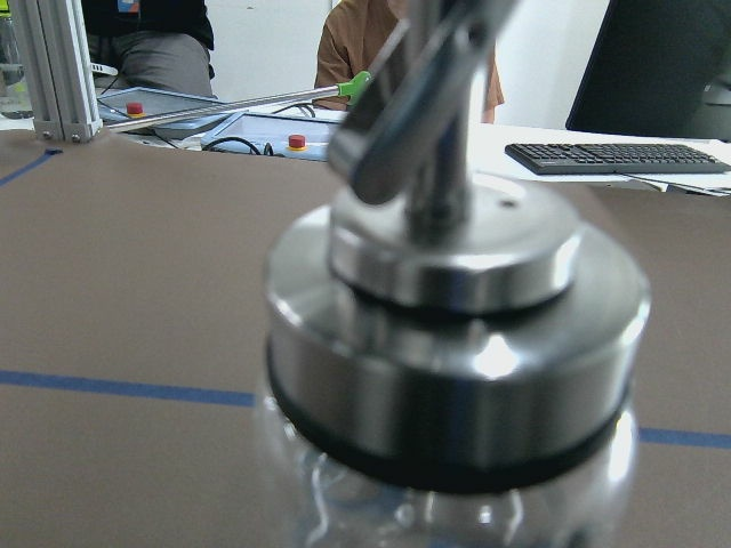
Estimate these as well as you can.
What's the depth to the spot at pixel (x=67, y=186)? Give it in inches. 20.0 in
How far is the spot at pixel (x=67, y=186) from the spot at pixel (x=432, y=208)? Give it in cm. 41.4 cm
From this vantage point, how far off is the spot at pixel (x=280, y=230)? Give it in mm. 464 mm
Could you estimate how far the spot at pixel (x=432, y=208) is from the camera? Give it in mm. 249 mm
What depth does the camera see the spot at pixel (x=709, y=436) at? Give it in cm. 28.7 cm
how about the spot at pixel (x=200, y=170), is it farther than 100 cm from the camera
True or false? false
